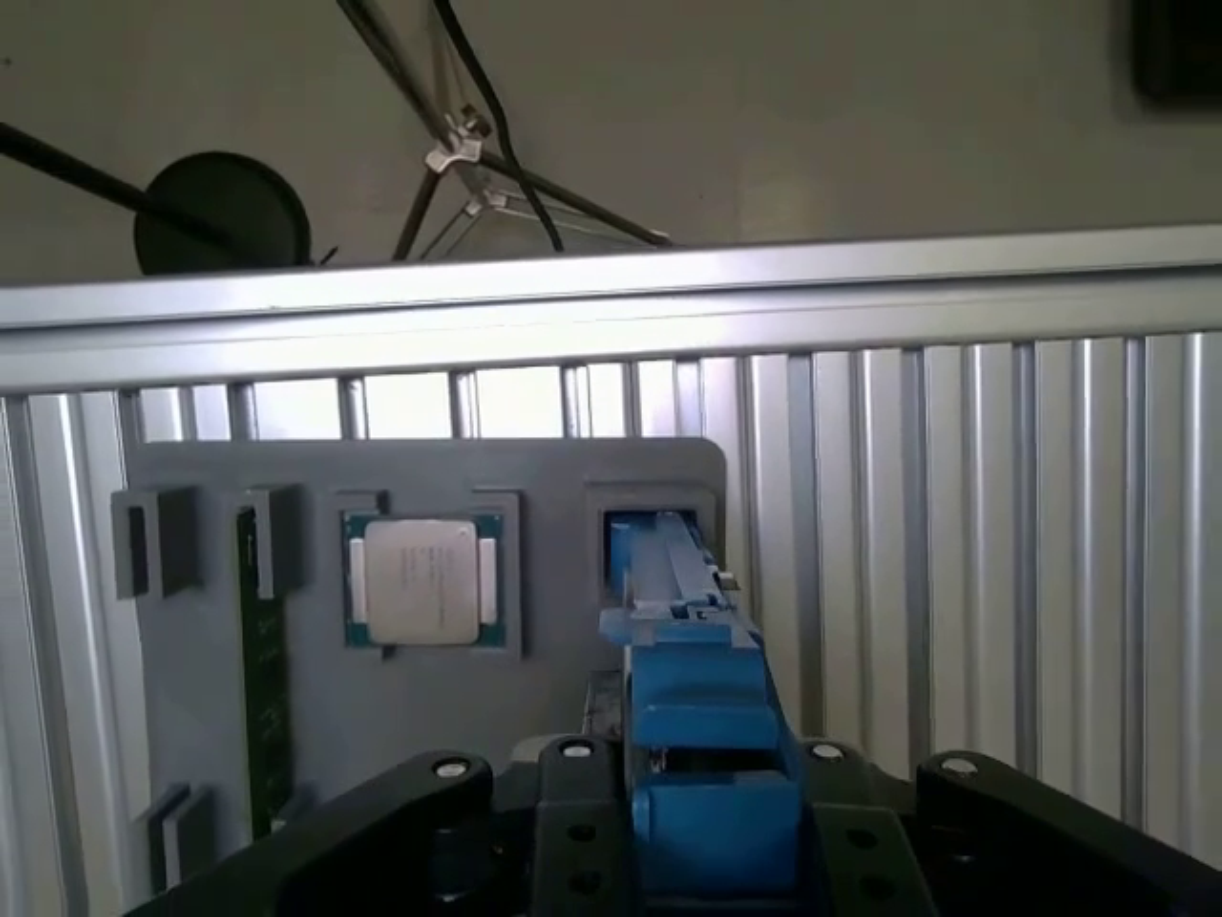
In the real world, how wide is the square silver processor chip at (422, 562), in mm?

About 38 millimetres

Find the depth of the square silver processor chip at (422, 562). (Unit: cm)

About 25.1 centimetres

